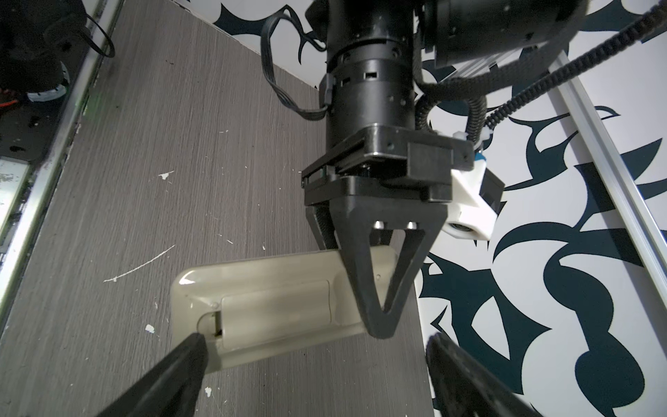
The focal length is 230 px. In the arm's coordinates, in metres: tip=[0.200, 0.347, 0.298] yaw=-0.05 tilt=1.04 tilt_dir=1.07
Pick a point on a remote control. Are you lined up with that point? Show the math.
Remote control: at (260, 288)
Where the gripper would land if it went straight down: (277, 340)
Offset right in the picture ≈ -0.012 m
Offset up in the picture ≈ 0.023 m
Picture right, in the arm's axes = (cos(yaw), sin(yaw)) = (cos(-0.05), sin(-0.05)) = (0.999, -0.050)
Picture up, in the arm's axes = (-sin(yaw), cos(yaw)) = (0.050, 0.999)
Move = offset right × picture right + offset up × picture up = -0.012 × (0.999, -0.050) + 0.023 × (0.050, 0.999) = (-0.011, 0.024) m
Target = tip + move = (0.200, 0.347) + (-0.011, 0.024) = (0.189, 0.371) m
Length of the move = √((-0.011)² + 0.024²) = 0.026 m
Lined up (within 0.02 m)? 0.026 ≥ 0.02, so no
